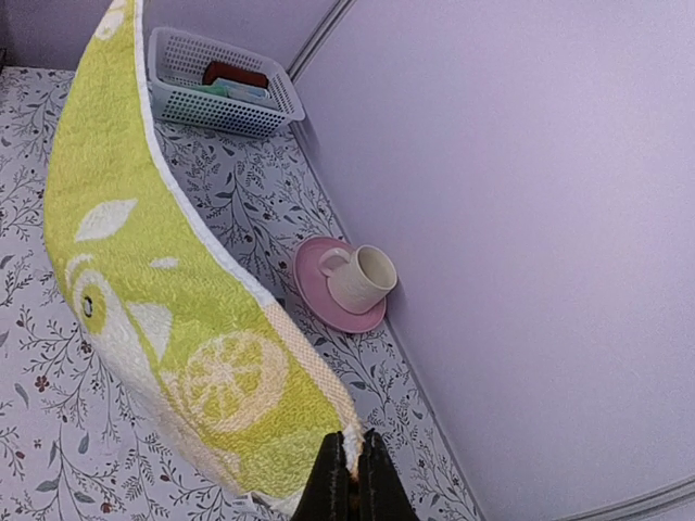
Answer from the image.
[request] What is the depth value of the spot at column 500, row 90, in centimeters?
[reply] 54.5 cm
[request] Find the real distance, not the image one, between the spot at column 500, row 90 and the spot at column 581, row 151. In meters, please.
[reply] 0.175 m
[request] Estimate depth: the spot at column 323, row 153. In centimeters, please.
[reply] 85.3 cm
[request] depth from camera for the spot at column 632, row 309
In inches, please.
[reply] 16.3 in
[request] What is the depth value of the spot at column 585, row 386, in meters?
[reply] 0.461 m
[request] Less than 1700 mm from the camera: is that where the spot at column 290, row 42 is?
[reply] yes
